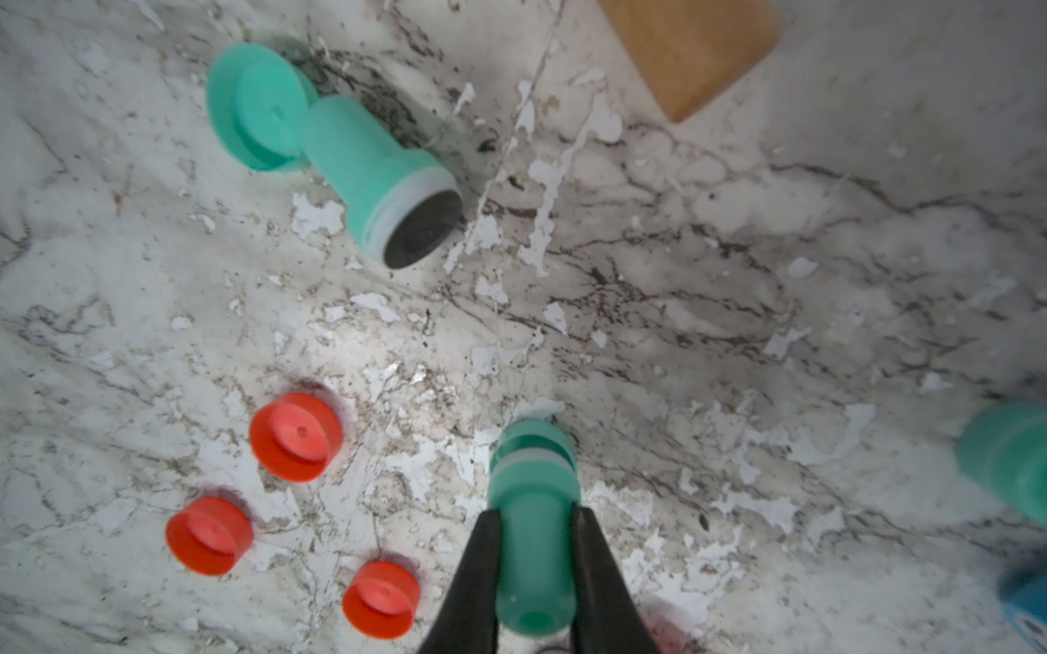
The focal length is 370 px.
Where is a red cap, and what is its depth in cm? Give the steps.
Pixel: (296, 428)
Opposite edges: (268, 470), (320, 400)
Size in pixels = √((320 − 268)² + (470 − 400)²) = 87 px
Real size ≈ 2.9 cm
Depth = focal length × real size ÷ size in pixels = 370 × 2.9 ÷ 87 = 12.3 cm
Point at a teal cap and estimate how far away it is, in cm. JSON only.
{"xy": [532, 491], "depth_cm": 9.1}
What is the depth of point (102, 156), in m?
0.104
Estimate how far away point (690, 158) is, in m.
0.092
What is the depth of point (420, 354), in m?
0.112
